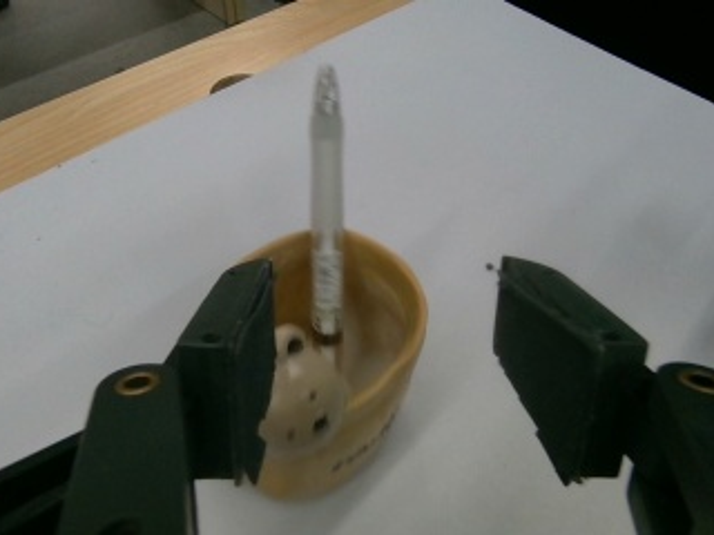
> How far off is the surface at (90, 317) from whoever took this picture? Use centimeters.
23.5
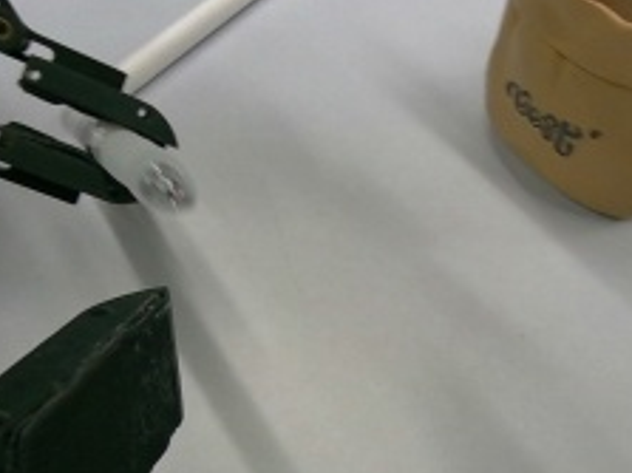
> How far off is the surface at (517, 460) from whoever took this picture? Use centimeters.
16.5
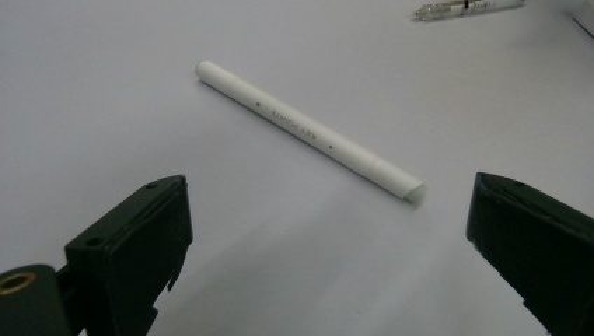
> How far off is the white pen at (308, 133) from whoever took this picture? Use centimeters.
16.0
